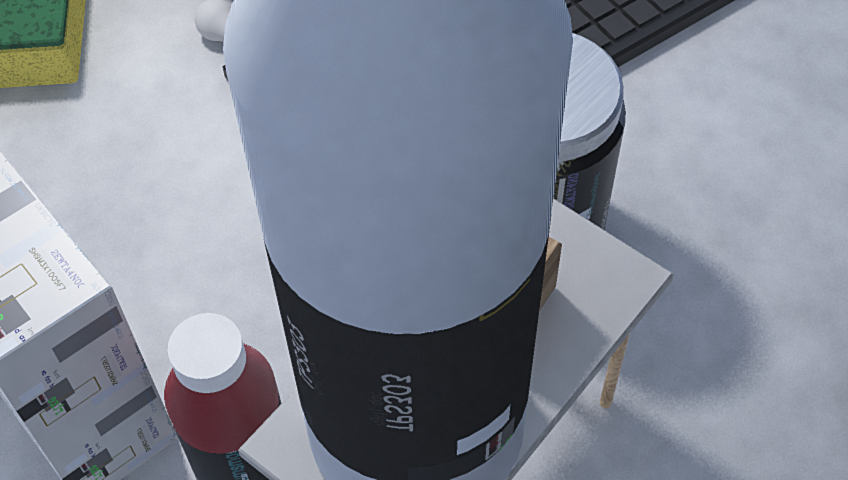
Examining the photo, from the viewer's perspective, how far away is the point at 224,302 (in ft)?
2.223

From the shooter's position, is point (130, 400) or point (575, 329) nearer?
point (575, 329)

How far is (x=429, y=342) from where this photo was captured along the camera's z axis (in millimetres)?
367

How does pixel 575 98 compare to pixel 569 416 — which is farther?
pixel 569 416

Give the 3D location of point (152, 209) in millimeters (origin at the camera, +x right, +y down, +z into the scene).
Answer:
(-152, -17, 711)

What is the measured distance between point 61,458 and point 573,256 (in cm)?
24.7

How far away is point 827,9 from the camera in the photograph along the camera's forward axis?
2.572 feet

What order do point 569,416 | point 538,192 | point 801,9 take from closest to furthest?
point 538,192
point 569,416
point 801,9

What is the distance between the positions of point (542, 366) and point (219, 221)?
25.0cm

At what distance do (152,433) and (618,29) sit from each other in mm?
359

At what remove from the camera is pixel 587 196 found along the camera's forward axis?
2.020 ft

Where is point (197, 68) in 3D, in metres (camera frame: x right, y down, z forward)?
(-0.137, -0.104, 0.766)

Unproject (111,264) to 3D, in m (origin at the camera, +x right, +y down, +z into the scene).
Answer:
(-0.170, 0.013, 0.692)

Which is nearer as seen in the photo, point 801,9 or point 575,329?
point 575,329

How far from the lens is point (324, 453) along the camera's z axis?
1.552ft

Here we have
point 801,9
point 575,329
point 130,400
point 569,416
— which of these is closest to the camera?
point 575,329

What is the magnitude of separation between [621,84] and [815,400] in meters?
0.193

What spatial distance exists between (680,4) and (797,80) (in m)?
0.083

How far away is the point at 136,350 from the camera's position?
1.815 ft

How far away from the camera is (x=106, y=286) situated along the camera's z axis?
1.667ft

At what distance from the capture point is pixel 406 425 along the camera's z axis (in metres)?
0.414

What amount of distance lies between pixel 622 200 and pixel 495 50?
0.431m

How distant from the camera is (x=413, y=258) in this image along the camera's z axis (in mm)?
327
